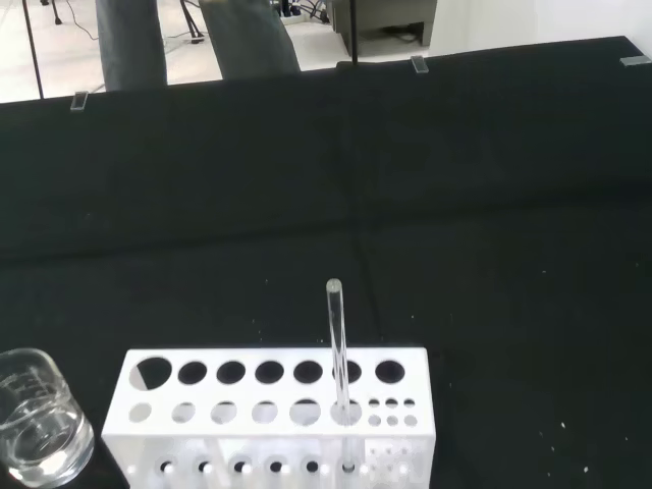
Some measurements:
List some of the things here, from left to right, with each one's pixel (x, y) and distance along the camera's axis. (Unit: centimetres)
clear glass beaker: [46, 439], 46.5 cm
white test tube rack: [219, 418], 43.9 cm
glass stirring rod: [334, 286], 30.3 cm

